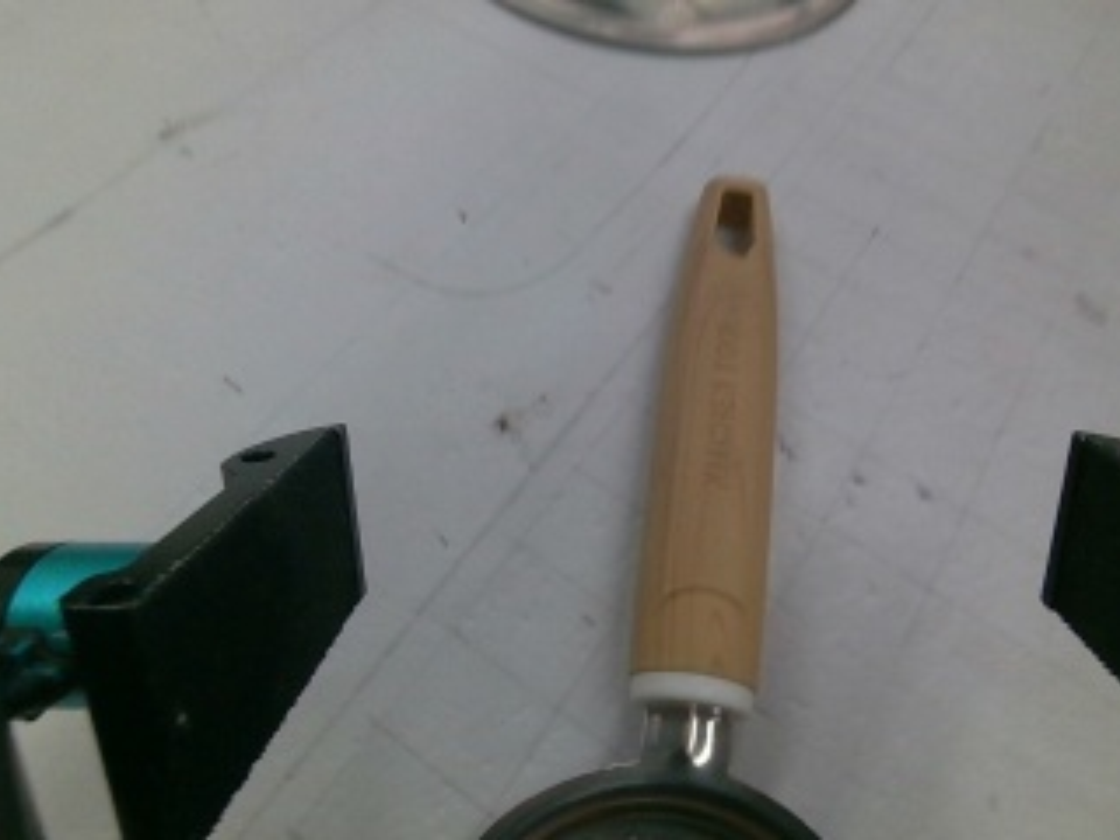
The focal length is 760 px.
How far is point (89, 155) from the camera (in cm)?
18.1
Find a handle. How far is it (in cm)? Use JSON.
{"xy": [705, 544], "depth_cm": 12.8}
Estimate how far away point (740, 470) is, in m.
0.136
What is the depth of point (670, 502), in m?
0.133
